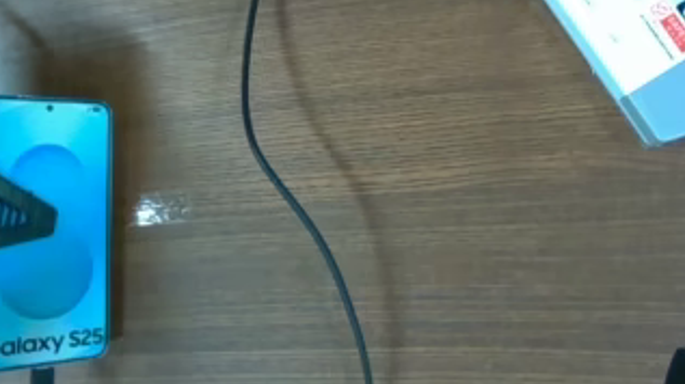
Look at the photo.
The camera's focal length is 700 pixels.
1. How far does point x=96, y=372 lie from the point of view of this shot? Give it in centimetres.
About 41.4 centimetres.
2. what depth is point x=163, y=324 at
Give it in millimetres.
Its depth is about 408 millimetres.
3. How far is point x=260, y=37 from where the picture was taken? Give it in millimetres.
I'd say 398 millimetres.
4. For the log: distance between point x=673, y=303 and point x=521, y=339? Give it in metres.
About 0.077 metres, straight-line.
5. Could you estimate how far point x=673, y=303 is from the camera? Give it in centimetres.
I'd estimate 36.3 centimetres.
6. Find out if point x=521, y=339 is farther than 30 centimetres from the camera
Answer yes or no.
Yes
